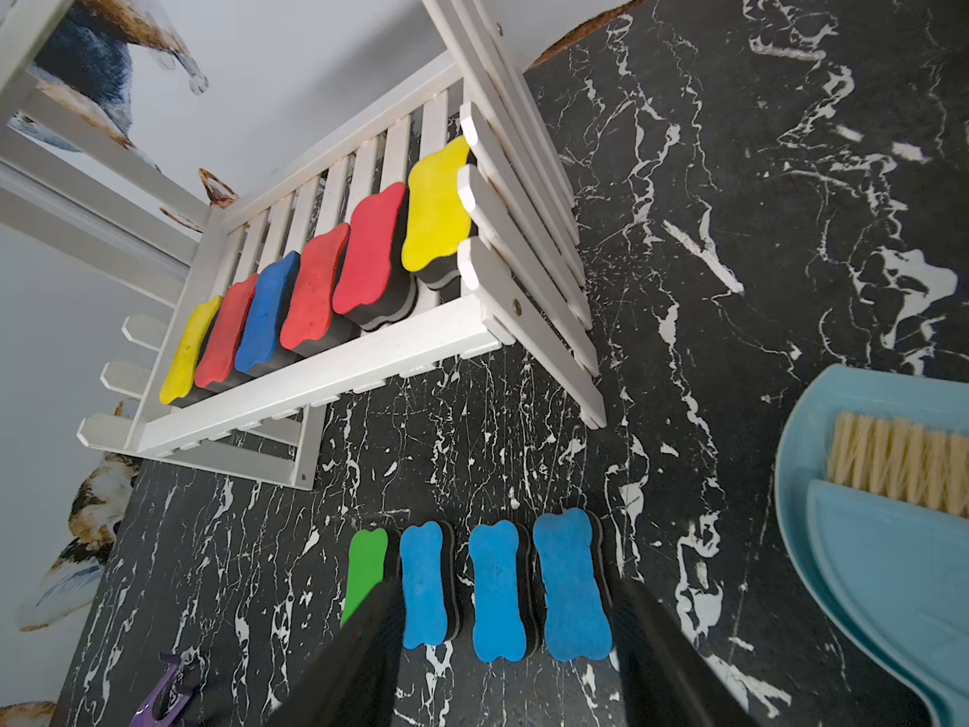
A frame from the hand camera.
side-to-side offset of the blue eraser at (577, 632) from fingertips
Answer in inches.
1.4 right

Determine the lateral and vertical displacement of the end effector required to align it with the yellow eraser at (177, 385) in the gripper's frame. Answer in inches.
8.4 left and 1.5 down

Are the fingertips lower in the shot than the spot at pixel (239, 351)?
yes

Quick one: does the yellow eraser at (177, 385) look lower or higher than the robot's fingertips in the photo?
higher

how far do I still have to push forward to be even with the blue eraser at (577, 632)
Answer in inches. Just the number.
3.0

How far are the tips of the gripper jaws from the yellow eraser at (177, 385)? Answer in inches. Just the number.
10.7

